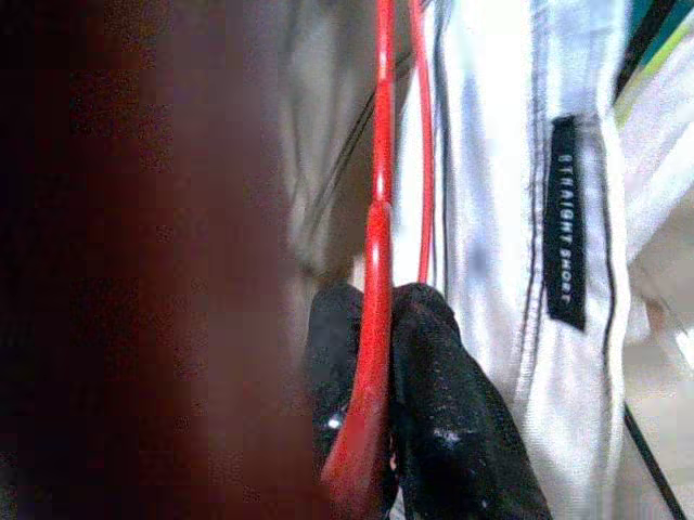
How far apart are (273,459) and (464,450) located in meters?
0.061

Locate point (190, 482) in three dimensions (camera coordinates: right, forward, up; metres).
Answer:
(-0.039, 0.105, -0.055)

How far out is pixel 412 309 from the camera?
76mm

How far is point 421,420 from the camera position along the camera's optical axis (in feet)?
0.198

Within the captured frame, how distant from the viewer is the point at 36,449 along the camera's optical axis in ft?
0.374

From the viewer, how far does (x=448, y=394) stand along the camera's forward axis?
61 millimetres

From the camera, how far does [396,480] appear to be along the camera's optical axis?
0.208 ft

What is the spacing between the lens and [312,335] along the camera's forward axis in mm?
83

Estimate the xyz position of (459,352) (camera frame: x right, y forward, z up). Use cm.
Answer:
(1.7, 6.8, -1.5)

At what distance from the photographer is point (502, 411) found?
6.9cm

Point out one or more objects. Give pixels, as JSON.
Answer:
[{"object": "red hanger", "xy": [374, 272]}]

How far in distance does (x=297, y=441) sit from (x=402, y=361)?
1.12 inches

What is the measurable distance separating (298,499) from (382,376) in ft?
0.147

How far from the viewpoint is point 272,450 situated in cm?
10.5
